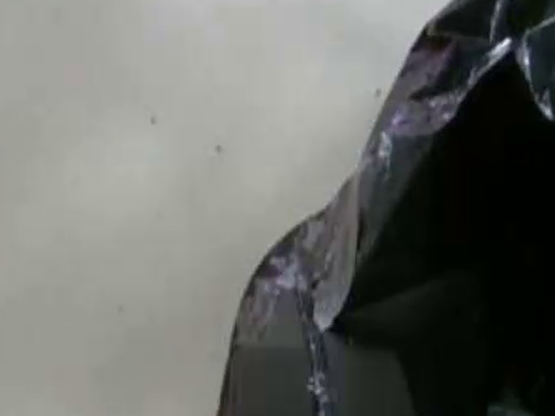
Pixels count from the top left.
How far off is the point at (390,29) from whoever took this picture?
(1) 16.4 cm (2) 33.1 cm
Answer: 2
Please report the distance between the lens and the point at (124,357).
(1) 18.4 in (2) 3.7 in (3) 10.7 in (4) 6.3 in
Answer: 1
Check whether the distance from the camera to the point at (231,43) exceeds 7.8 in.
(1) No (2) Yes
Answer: 2
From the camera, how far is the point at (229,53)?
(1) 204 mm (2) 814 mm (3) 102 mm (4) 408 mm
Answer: 4
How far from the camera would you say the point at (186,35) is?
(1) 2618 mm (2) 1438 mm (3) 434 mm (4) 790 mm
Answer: 3
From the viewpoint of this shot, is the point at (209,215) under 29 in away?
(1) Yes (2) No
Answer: 1
